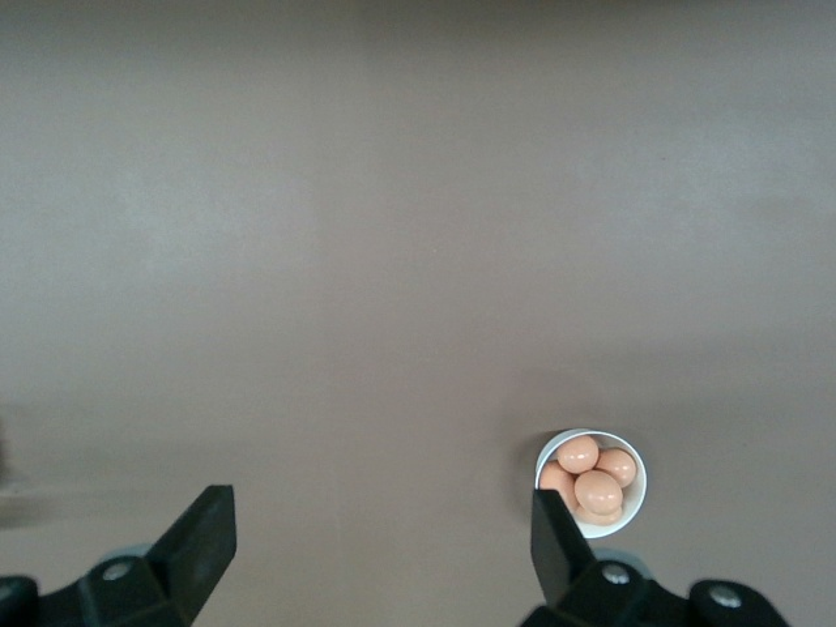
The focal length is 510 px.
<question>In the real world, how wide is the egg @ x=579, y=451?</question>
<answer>About 4.5cm.</answer>
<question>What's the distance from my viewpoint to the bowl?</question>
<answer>About 55.3cm.</answer>
